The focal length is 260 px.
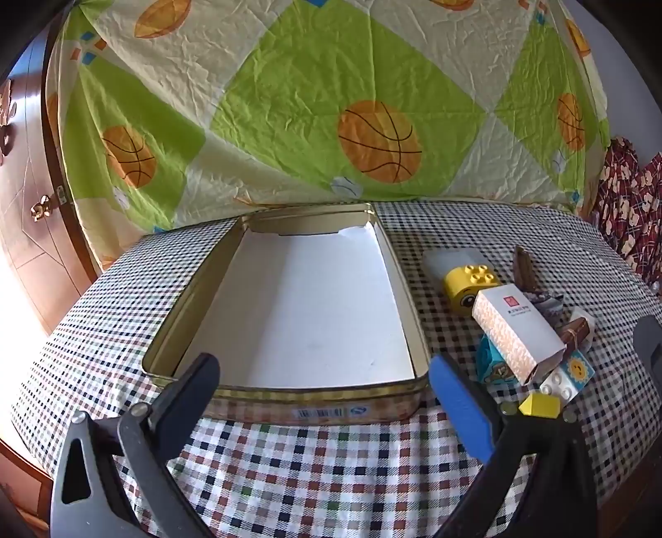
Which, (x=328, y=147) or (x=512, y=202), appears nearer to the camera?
(x=328, y=147)

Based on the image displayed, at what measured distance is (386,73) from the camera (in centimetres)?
31.6

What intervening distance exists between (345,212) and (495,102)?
41.0 centimetres

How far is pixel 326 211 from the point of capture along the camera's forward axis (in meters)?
0.373

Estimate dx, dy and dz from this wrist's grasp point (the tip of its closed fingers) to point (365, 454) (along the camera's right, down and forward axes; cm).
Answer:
(2.7, 7.5, 0.2)

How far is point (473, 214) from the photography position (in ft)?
1.399

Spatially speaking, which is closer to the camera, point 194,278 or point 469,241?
point 194,278

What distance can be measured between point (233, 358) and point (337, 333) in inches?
3.63

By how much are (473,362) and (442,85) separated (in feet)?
1.508

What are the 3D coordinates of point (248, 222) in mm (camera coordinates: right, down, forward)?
(-117, -95, 377)

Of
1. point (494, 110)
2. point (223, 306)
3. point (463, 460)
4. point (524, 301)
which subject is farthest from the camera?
point (494, 110)

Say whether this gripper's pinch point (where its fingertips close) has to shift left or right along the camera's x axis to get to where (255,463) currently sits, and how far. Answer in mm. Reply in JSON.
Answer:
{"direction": "left", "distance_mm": 45}

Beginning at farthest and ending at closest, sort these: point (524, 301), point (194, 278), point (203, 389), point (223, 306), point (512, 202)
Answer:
point (512, 202)
point (223, 306)
point (194, 278)
point (524, 301)
point (203, 389)

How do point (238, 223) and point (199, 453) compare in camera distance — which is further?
point (238, 223)

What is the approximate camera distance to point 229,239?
1.061 feet

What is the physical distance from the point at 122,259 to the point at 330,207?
1.523 feet

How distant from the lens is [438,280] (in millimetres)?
247

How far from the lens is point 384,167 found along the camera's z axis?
0.422 metres

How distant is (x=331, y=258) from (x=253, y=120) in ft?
0.962

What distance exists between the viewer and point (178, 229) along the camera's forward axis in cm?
51.3

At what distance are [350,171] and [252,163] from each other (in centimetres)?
18.8

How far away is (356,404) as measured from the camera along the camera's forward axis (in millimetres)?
132

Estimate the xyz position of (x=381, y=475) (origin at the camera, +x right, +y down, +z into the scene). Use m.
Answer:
(0.036, 0.118, 0.120)

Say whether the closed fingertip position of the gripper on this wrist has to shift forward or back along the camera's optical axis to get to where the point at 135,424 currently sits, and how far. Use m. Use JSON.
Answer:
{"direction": "back", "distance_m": 0.079}

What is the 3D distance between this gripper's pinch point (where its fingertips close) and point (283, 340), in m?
0.093

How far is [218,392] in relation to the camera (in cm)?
12.8

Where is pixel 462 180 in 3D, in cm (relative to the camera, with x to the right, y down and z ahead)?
(28.3, -20.9, 43.0)
